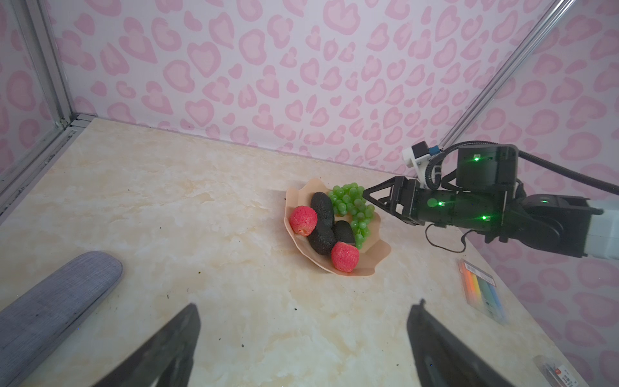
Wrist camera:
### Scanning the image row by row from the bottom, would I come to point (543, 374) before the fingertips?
yes

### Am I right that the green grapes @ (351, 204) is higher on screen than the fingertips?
yes

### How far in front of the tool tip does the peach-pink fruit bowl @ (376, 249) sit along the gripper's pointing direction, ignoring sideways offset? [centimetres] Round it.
32 cm

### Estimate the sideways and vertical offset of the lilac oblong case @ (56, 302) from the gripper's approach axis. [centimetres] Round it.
28 cm left / 13 cm down

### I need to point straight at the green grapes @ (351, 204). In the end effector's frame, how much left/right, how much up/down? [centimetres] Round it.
13 cm right / 17 cm down

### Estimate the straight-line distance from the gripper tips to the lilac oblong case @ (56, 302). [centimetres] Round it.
33 cm

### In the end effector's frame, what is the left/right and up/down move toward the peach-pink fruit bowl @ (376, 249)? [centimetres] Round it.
17 cm right / 24 cm down

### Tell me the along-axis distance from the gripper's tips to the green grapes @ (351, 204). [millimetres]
396 mm

